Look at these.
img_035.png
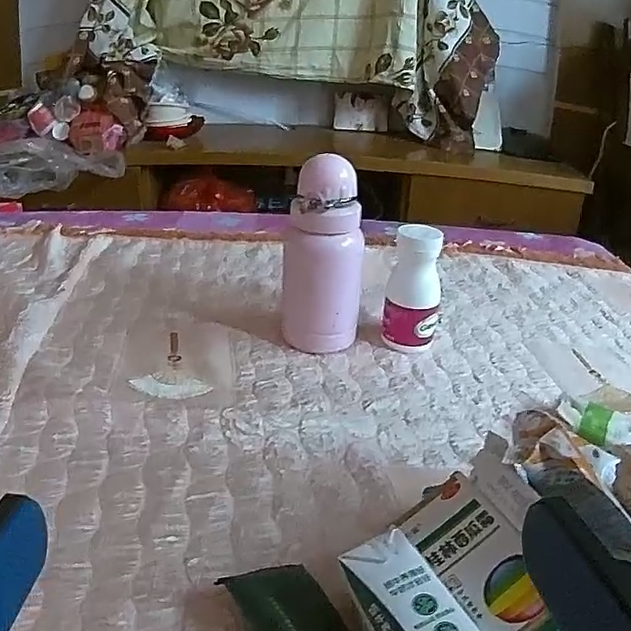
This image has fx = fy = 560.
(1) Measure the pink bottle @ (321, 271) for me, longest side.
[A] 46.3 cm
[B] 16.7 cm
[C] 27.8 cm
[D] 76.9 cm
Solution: [B] 16.7 cm
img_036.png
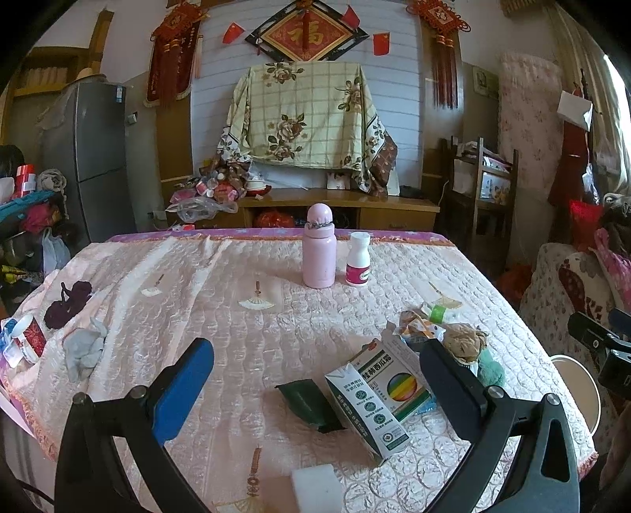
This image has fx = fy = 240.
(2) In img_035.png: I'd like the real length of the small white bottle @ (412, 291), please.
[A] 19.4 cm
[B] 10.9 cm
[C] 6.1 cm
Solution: [B] 10.9 cm
